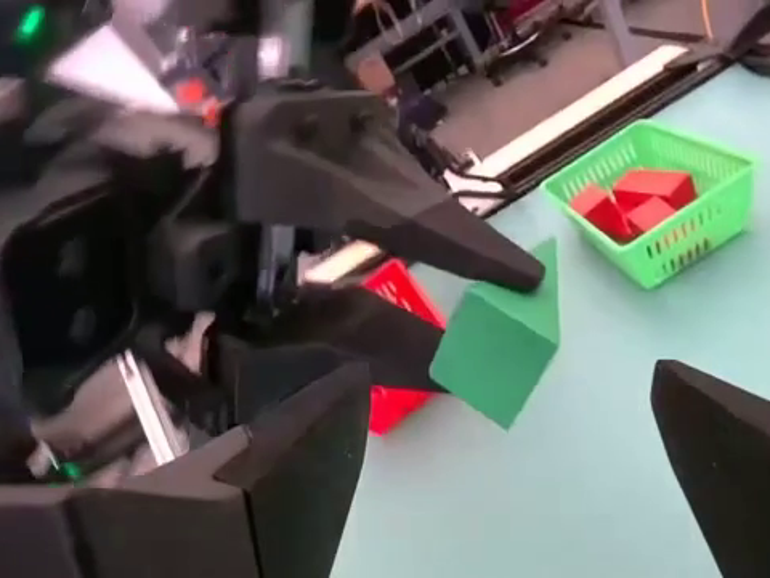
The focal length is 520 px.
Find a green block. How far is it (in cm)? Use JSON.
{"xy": [499, 354], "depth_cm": 12.8}
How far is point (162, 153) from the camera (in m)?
0.138
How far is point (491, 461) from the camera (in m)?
0.342
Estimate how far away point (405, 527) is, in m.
0.339
